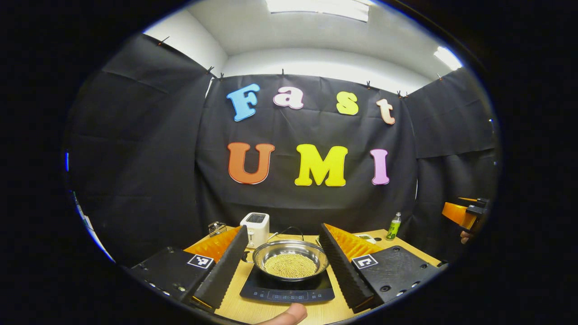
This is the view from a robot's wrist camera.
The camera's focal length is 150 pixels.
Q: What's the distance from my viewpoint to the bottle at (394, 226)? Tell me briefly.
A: Measured from the camera, the bottle at (394, 226) is 602 millimetres away.
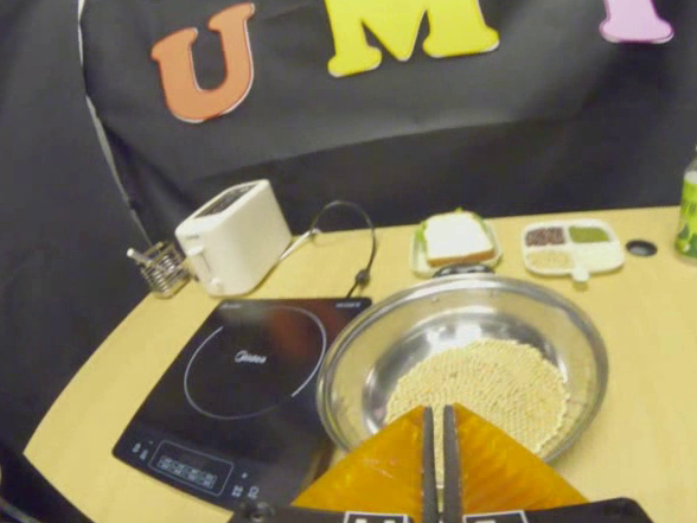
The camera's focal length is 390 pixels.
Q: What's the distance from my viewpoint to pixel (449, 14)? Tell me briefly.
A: Measured from the camera, pixel (449, 14) is 610 millimetres away.
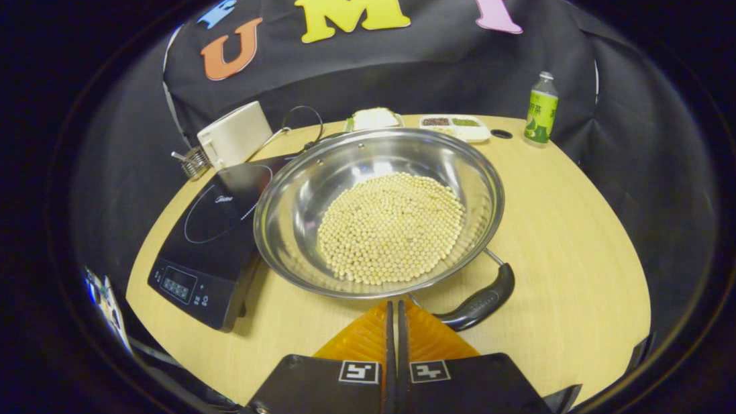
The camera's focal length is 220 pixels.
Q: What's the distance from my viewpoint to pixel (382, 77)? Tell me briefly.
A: Measured from the camera, pixel (382, 77) is 600 millimetres away.
